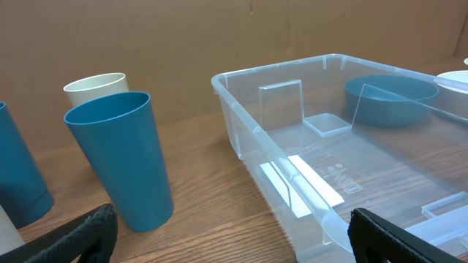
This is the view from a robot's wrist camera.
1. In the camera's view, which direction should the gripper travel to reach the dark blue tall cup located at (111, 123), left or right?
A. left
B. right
A.
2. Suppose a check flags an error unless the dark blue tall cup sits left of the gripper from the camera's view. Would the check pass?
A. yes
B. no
A.
